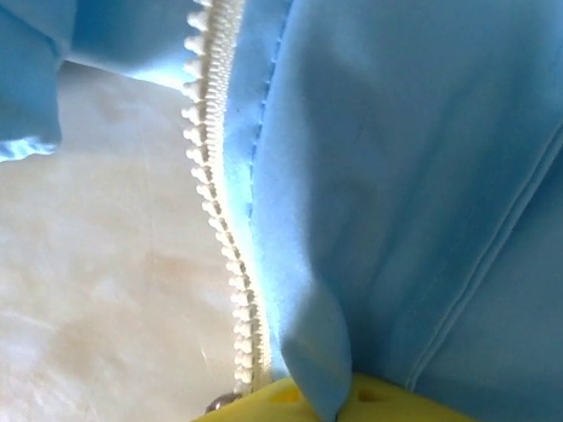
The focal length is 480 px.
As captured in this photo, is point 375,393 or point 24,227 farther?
point 24,227

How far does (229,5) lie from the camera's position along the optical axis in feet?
0.270

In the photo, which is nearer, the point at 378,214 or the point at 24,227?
the point at 378,214

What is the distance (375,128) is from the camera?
8.2 centimetres

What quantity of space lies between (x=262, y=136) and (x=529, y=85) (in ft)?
0.152

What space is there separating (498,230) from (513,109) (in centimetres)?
2.1

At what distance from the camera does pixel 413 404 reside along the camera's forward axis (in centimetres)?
7.4

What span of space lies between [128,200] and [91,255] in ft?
0.050

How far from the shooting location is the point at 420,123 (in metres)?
0.082

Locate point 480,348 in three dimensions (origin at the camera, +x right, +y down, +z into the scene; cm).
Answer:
(3.7, 2.6, 8.6)

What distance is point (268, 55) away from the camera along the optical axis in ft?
0.267

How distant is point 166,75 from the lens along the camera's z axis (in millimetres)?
92

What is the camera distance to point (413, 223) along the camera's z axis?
86mm

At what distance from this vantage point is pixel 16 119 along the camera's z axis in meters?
0.084

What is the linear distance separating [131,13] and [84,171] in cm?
3.3

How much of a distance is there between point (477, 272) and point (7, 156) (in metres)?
0.090

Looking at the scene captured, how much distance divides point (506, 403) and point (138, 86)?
9.4 centimetres

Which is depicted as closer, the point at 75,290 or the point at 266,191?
the point at 266,191

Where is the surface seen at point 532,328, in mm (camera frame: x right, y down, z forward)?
(46, 22, 83)

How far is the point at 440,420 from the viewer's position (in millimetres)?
69

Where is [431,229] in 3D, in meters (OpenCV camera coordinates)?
(0.028, 0.003, 0.085)
